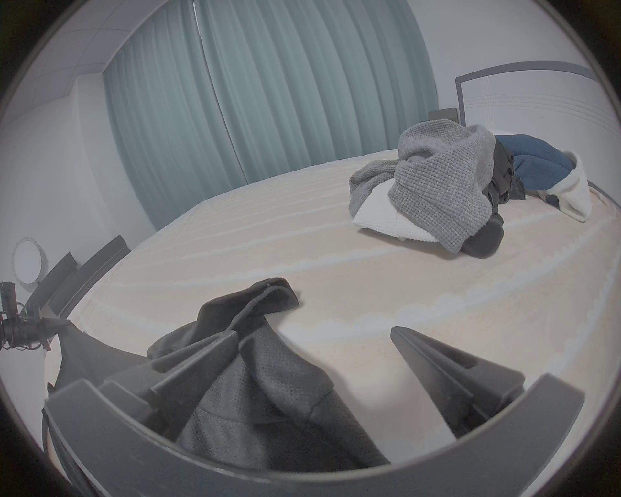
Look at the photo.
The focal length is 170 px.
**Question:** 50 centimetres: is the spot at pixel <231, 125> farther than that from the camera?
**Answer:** yes

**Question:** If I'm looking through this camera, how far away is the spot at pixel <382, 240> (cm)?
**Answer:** About 17.5 centimetres.

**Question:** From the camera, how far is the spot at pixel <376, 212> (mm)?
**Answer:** Close to 170 millimetres.

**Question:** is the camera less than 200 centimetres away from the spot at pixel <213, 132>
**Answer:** yes

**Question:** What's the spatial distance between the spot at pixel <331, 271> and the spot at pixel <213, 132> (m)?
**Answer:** Best guess: 1.626 metres.

